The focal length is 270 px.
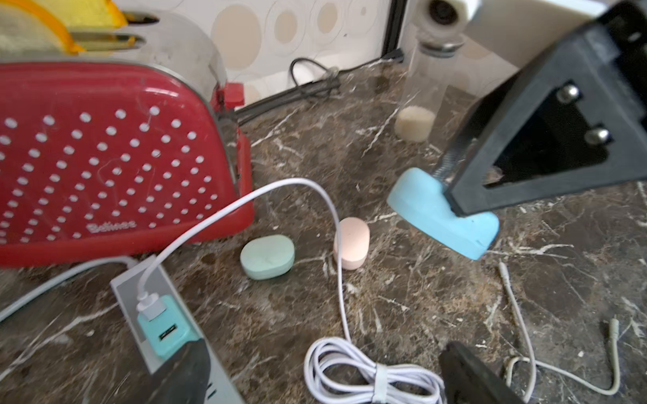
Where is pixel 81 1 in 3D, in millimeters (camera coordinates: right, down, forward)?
(-225, -175, 249)

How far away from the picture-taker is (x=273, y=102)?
0.541 m

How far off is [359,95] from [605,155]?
507mm

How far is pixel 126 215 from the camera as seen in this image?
10.74 inches

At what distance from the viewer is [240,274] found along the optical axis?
0.308 m

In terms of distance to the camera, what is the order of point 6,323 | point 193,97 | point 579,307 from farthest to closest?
point 579,307
point 6,323
point 193,97

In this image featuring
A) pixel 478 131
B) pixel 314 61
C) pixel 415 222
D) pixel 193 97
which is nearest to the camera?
pixel 415 222

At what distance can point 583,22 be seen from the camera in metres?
0.134

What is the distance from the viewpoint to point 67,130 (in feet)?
0.678

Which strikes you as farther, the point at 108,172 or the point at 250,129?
the point at 250,129

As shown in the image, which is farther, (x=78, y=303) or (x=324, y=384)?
(x=78, y=303)

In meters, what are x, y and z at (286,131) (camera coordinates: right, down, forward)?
(-0.068, -0.121, 0.489)

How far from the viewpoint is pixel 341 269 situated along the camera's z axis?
317 mm

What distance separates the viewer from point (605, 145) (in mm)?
116

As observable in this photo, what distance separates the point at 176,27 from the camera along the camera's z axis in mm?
273

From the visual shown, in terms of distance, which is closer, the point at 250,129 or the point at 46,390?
the point at 46,390

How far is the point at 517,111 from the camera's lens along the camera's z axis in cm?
12.4

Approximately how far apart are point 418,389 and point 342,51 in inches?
27.04

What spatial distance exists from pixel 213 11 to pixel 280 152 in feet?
0.818

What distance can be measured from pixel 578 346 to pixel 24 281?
588 millimetres

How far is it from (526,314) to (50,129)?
18.44 inches

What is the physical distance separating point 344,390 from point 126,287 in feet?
0.733

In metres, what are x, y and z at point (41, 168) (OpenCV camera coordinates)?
(-0.232, -0.026, 0.221)
